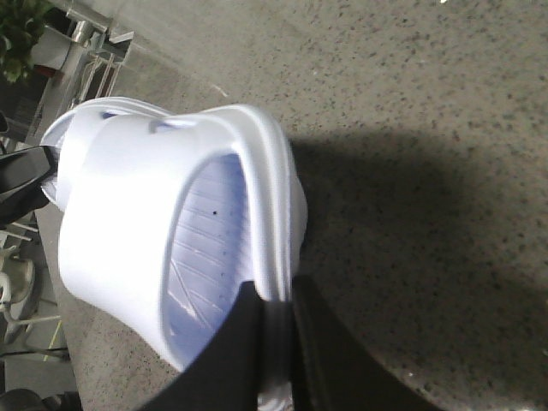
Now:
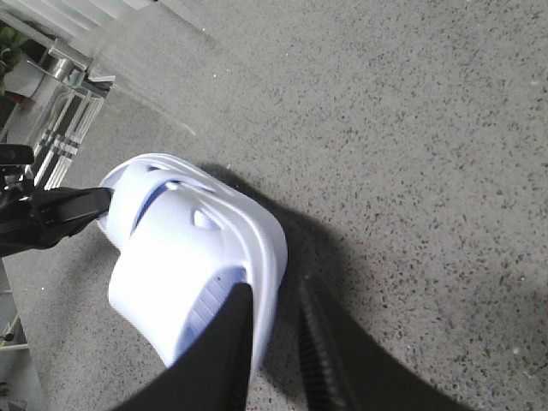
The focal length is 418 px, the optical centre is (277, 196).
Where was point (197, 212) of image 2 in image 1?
moved
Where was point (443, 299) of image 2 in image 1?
out of view
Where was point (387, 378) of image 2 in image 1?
on the gripper
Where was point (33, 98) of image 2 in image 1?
[62, 69]
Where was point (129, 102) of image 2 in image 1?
[147, 56]
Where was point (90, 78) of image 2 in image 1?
[110, 39]
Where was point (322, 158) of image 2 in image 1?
[378, 81]
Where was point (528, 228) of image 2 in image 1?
out of view
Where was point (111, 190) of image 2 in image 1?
moved
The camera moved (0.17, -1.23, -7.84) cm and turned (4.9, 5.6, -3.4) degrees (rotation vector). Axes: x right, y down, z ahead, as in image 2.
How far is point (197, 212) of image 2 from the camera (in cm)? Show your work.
In image 1: it moved, so can't triangulate
Depth ≈ 27.8 cm
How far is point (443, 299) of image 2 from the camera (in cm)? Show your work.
In image 1: out of view, so can't triangulate
Depth ≈ 22.1 cm
